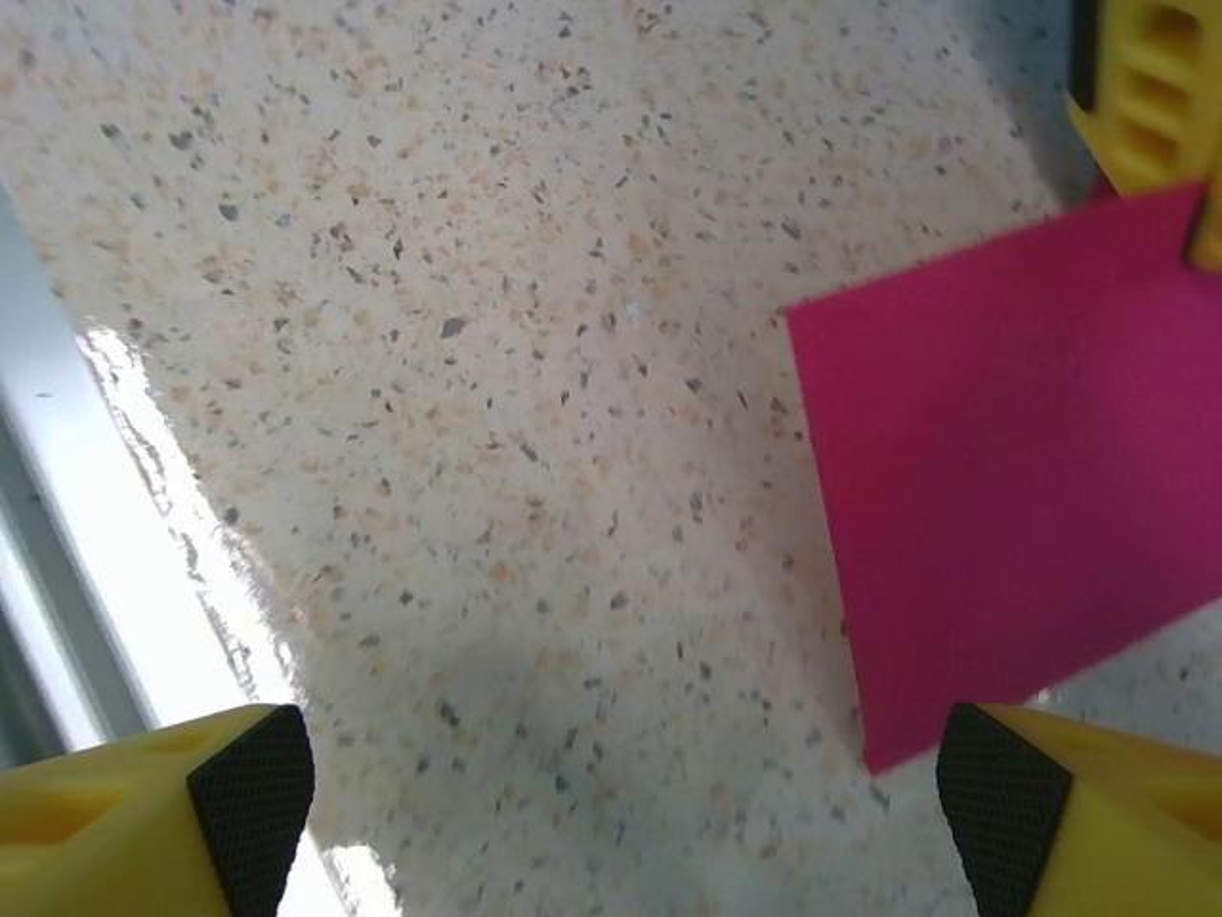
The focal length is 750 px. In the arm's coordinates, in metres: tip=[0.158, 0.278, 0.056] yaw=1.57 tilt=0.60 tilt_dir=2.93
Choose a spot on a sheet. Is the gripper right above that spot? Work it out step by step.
Sheet: pixel (1012, 478)
Where the gripper would land: (586, 682)
Error right in the picture ≈ 0.077 m
Error up in the picture ≈ 0.037 m
Picture right, in the arm's axes = (cos(yaw), sin(yaw)) = (cos(1.57), sin(1.57)) = (0.001, 1.000)
Picture up, in the arm's axes = (-sin(yaw), cos(yaw)) = (-1.000, 0.001)
Move = error right · picture right + error up · picture up = 0.077 · (0.001, 1.000) + 0.037 · (-1.000, 0.001) = (-0.037, 0.077) m
Target = tip + move = (0.158, 0.278) + (-0.037, 0.077) = (0.121, 0.355) m
Length of the move = √((-0.037)² + 0.077²) = 0.085 m
Lined up (within 0.02 m)? 0.085 ≥ 0.02, so no
